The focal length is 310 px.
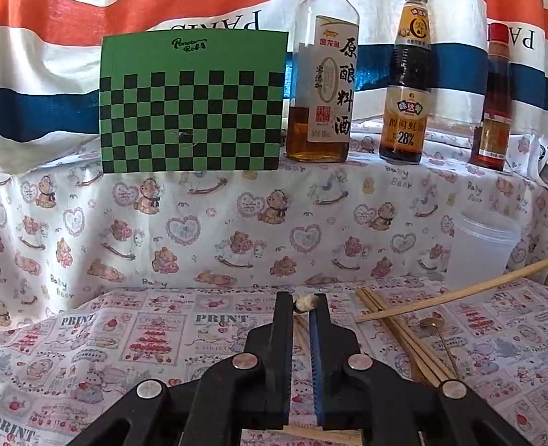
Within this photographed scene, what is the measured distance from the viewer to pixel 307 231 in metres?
0.338

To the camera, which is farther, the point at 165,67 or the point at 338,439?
the point at 165,67

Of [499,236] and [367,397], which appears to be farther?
[499,236]

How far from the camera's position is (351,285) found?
36.8 cm

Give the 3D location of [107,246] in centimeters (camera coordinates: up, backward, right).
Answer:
(-2.6, -30.7, -18.6)

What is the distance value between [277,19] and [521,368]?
1.558 ft

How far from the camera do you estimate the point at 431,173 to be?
13.45 inches

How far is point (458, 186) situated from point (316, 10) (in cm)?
27.9

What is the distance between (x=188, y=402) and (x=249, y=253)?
0.263 m

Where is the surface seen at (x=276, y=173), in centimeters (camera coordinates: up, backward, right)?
(5.0, -31.0, 0.2)

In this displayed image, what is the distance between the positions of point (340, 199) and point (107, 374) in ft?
0.959

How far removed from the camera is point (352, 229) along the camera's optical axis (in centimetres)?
35.0

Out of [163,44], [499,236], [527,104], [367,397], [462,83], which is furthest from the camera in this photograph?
[527,104]

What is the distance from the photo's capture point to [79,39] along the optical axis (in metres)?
0.263

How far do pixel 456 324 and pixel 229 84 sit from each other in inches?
13.33

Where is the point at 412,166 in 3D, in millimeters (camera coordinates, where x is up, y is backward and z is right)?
(71, -350, 171)

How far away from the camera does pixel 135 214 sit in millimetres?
301

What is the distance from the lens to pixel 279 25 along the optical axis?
1.049ft

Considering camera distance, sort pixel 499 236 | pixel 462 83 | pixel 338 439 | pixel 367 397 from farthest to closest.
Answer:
pixel 462 83 > pixel 499 236 > pixel 338 439 > pixel 367 397

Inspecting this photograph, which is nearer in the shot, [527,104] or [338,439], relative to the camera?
[338,439]

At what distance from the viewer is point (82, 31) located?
0.262 meters

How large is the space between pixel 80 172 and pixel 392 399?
0.336 metres

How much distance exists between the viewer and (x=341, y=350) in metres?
0.085
